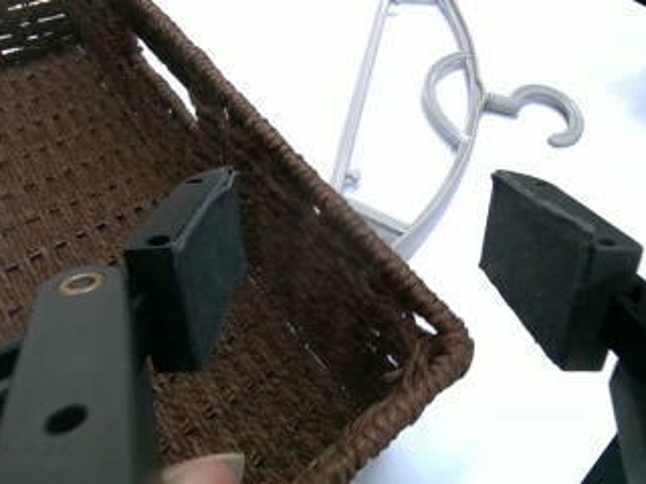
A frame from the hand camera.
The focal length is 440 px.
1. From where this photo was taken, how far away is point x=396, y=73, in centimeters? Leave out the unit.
37.1
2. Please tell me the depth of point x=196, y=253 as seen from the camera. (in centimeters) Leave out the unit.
8.7
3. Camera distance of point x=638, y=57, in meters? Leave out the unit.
0.423
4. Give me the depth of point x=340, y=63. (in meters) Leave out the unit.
0.373
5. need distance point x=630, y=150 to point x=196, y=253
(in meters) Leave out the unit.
0.385
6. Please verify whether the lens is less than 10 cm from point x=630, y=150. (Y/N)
N
